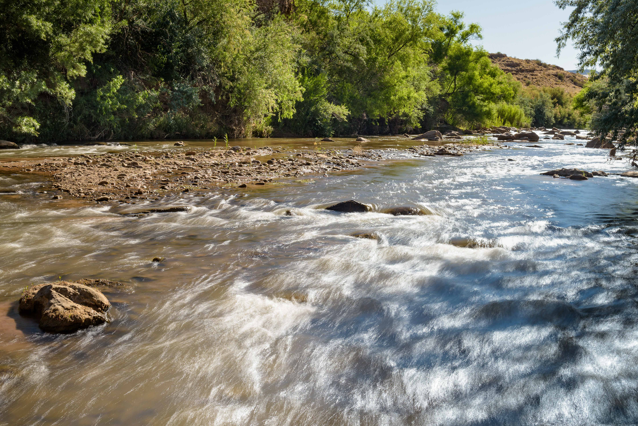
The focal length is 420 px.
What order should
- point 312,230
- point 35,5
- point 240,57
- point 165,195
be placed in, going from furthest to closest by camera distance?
point 240,57, point 35,5, point 165,195, point 312,230

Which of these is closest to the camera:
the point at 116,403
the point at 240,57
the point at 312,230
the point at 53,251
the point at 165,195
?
the point at 116,403

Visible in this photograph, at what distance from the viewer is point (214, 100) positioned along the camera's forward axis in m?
24.2

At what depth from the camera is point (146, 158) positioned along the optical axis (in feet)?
44.9

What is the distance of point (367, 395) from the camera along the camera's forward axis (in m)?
2.98

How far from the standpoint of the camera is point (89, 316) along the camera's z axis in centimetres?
369

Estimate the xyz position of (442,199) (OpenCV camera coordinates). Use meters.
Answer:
(3.00, -0.33, 10.11)

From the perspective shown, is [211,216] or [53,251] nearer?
[53,251]

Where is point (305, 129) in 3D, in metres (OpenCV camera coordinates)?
(-1.02, -6.15, 30.82)

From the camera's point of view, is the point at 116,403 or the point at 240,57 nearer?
the point at 116,403

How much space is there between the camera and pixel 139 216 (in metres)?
7.35

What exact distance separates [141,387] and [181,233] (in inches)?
151

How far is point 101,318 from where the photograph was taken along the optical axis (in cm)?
377

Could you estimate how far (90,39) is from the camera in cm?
1656

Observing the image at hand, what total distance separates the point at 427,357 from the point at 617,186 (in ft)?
39.4

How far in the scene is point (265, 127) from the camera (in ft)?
90.6

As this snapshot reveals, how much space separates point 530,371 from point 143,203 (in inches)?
290

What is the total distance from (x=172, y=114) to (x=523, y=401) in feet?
71.7

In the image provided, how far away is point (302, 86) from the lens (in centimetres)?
2957

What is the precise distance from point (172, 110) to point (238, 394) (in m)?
21.1

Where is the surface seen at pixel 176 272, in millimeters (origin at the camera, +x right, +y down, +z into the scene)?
(-1691, 706, 4982)

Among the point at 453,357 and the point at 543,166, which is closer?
the point at 453,357

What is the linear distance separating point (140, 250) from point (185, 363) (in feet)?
9.11
